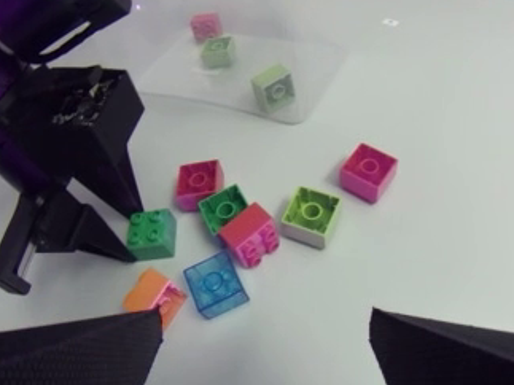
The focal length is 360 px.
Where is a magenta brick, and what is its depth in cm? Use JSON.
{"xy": [368, 171], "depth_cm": 25.8}
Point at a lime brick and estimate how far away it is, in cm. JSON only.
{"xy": [311, 217], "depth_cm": 24.8}
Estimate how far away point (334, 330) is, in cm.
21.7
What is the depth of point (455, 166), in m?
0.26
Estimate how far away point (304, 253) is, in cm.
24.7
